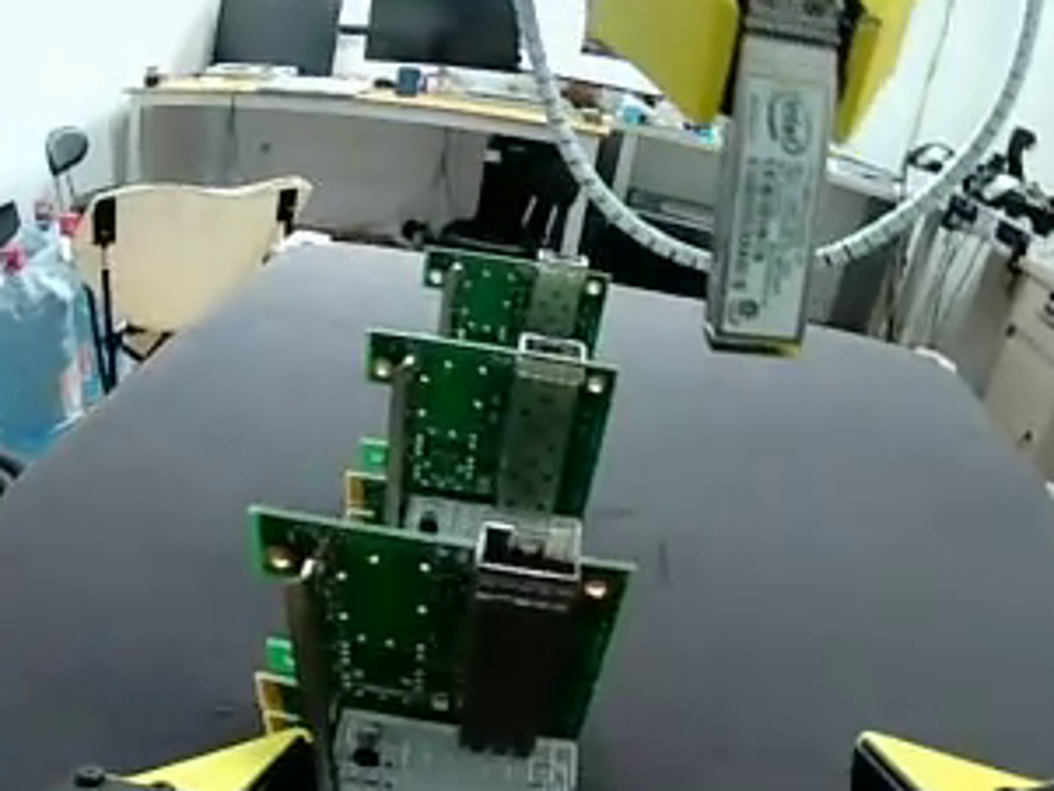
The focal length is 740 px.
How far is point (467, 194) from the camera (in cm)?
285.1
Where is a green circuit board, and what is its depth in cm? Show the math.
Position in the image: (502, 299)
Opposite edges: (442, 294), (602, 311)
Size in pixels = sqrt((602 - 442)^2 + (311 - 294)^2) = 161 px
True size ≈ 5.6 cm
Distance from the camera = focal length * true size / size in pixels = 740 * 5.6 / 161 = 25.7 cm
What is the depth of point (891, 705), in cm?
30.4
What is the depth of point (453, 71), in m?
2.50
